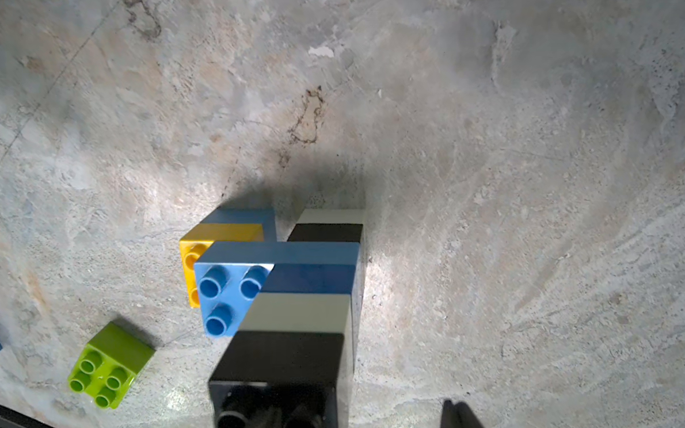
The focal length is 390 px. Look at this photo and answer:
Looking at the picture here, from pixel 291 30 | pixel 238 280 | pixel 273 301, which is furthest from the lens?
pixel 291 30

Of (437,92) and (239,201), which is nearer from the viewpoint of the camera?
(437,92)

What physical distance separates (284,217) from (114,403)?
149mm

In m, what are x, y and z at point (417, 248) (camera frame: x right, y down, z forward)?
(0.041, 0.017, 0.210)

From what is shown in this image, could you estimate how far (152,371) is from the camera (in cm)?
25.3

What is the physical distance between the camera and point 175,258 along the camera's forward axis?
0.730 ft

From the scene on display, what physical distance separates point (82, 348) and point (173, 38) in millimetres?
189

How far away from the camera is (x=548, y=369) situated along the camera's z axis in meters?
0.233

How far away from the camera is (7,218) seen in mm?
221

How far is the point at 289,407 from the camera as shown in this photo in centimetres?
8.9

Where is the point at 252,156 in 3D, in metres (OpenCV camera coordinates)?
(-0.045, -0.027, 0.198)

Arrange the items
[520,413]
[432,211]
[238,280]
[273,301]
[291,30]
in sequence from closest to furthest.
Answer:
[273,301] < [238,280] < [291,30] < [432,211] < [520,413]

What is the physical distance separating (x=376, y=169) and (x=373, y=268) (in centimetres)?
5.3

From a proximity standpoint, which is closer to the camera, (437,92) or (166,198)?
(437,92)

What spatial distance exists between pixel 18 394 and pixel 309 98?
0.888 feet

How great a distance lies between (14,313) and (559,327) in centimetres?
32.5

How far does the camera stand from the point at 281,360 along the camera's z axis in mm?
96

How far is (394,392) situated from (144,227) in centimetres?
17.4

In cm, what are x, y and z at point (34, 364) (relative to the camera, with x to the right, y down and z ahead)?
(-19.6, 8.9, 25.8)

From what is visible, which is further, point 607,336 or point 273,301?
point 607,336

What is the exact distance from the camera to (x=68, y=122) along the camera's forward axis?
0.652ft

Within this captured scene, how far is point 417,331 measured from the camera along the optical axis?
0.750 ft

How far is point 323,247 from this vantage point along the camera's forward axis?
0.161m
